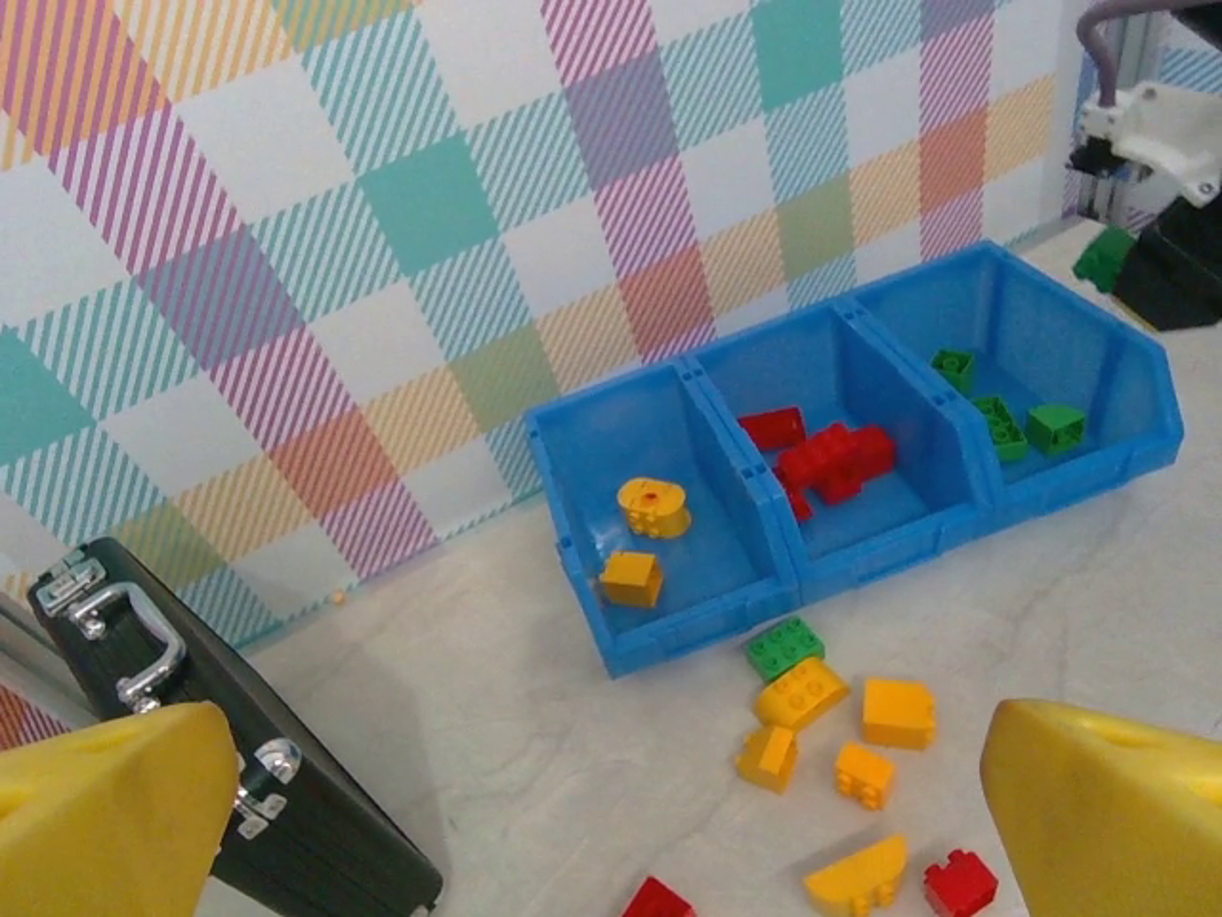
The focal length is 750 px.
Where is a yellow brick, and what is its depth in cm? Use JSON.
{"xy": [808, 688], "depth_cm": 51.9}
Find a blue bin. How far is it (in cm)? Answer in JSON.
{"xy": [846, 358], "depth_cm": 67.3}
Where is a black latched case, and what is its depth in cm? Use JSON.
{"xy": [312, 849], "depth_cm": 38.6}
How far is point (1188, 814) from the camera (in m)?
0.06
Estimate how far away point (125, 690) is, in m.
0.39
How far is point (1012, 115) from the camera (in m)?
0.79
